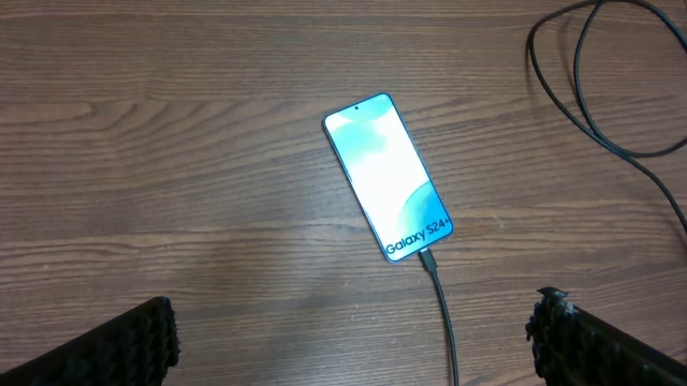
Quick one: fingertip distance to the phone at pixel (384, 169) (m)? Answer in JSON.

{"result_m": 0.257}

